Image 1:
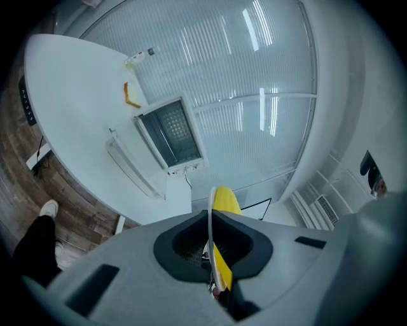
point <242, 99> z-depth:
60 cm
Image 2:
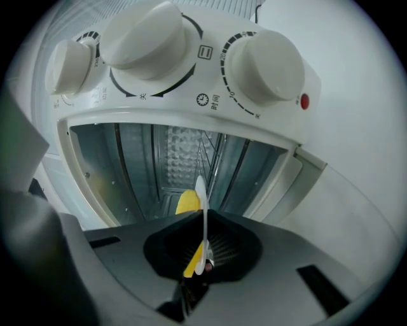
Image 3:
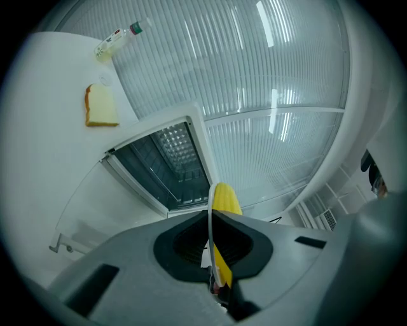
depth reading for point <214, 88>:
33 cm
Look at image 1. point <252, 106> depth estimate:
65 cm
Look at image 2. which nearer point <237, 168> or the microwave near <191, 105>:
The microwave near <191, 105>
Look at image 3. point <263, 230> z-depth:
6 cm
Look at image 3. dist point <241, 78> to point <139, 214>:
64 cm
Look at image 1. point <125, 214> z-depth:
22 cm
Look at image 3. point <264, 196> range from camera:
102 cm
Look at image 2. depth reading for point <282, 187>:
10 cm
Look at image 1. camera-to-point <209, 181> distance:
111 cm
